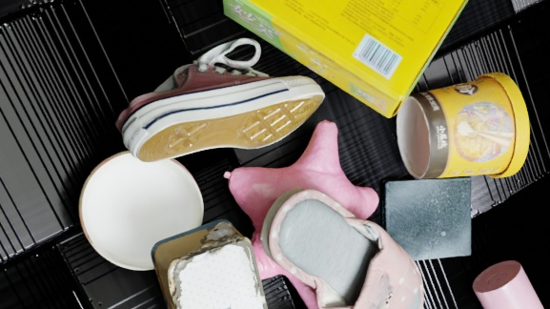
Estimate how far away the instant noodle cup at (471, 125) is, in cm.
98.0
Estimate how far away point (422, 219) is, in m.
1.019
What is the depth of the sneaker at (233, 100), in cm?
84.5
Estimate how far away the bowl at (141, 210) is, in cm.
84.3
